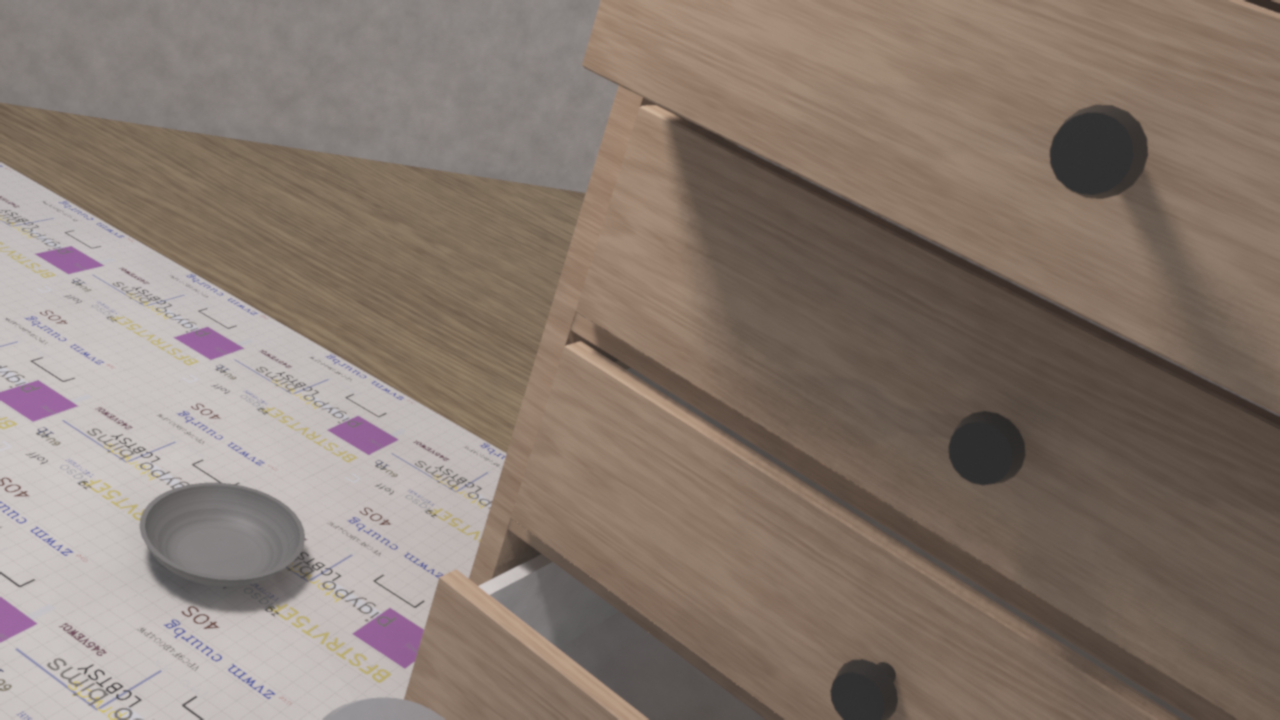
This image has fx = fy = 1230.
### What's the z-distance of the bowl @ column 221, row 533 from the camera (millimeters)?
~761mm

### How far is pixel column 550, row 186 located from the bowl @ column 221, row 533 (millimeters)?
~2899mm

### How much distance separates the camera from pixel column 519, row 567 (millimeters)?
~661mm

